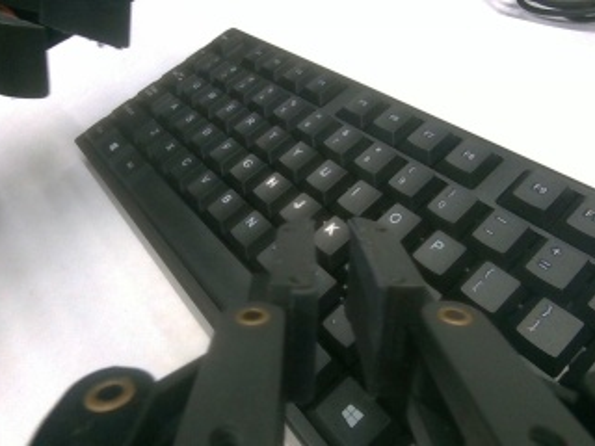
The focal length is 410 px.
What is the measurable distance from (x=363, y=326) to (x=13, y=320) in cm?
18.8

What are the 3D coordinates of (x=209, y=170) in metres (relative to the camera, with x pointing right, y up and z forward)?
(-0.042, 0.025, 0.192)

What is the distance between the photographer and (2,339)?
7.36 inches

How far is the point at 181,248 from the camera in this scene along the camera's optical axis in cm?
17.1

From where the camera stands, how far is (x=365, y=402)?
0.117 meters

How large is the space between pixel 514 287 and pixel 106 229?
0.626ft

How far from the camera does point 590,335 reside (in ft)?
0.369

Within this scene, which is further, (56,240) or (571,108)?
(56,240)

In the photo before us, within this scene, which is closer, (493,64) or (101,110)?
(493,64)

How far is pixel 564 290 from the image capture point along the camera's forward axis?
119 millimetres

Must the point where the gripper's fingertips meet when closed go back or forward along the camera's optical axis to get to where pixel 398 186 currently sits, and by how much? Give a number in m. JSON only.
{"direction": "forward", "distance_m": 0.043}

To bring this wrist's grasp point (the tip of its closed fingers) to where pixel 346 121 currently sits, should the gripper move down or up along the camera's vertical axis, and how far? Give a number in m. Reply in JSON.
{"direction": "up", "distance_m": 0.054}

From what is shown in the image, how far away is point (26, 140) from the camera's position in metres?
0.285

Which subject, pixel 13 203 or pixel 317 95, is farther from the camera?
pixel 13 203

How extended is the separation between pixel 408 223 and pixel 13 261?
0.206m

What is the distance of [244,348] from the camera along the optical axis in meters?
0.062

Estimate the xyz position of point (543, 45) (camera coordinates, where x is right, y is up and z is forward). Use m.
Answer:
(0.134, 0.096, 0.218)

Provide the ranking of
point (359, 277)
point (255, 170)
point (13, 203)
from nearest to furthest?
point (359, 277) → point (255, 170) → point (13, 203)

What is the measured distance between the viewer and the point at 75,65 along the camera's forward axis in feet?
1.108

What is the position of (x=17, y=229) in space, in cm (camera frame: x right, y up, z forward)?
(-16.2, -0.4, 23.1)

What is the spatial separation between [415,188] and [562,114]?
93 mm

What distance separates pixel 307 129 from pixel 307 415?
0.122 meters

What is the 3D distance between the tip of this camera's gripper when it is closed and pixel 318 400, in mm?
48

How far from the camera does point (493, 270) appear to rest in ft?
0.420

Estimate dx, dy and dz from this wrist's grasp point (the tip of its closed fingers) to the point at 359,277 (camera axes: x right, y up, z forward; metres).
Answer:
(0.005, -0.005, -0.028)

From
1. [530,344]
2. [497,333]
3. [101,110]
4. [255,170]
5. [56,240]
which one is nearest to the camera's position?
[497,333]

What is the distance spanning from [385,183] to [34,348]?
0.560ft
